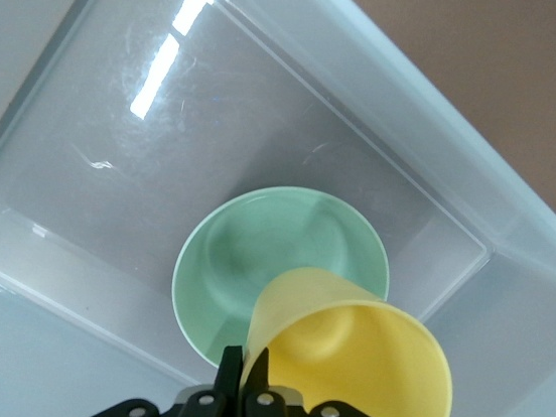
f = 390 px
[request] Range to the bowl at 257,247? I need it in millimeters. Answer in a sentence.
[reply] The range from the camera to the bowl at 257,247 is 238 millimeters.
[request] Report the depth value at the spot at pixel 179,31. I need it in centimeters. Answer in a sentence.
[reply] The camera is separated from the spot at pixel 179,31 by 21.2 centimeters.
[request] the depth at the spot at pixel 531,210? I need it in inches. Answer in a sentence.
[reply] The estimated depth of the spot at pixel 531,210 from the camera is 6.3 inches.
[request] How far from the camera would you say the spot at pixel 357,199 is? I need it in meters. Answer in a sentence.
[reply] Seen from the camera, the spot at pixel 357,199 lies at a depth of 0.252 meters.
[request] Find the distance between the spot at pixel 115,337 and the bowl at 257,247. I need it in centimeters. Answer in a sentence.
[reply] The direct distance between the spot at pixel 115,337 and the bowl at 257,247 works out to 12.4 centimeters.
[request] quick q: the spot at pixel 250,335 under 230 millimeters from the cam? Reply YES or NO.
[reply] YES
